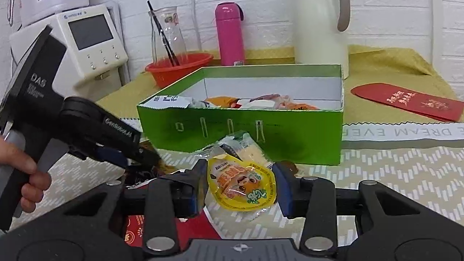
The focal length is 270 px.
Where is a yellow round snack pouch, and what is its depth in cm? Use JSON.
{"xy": [241, 183], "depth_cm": 12.8}
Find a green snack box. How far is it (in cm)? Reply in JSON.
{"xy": [241, 125], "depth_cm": 31.9}
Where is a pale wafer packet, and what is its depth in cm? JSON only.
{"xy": [252, 150], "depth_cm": 26.6}
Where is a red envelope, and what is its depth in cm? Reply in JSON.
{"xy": [407, 101], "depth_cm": 42.8}
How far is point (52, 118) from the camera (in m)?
0.191
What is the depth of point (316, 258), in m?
0.051
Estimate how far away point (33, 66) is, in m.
0.177
